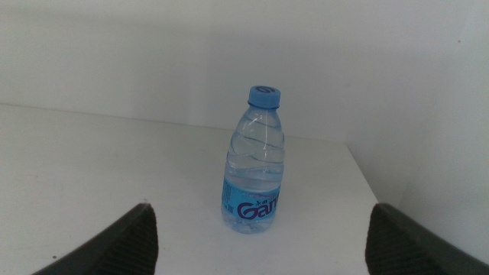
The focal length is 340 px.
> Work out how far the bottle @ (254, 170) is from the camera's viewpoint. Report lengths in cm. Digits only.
35.6
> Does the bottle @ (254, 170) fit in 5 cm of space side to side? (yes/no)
No.
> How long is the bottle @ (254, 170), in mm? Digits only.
164
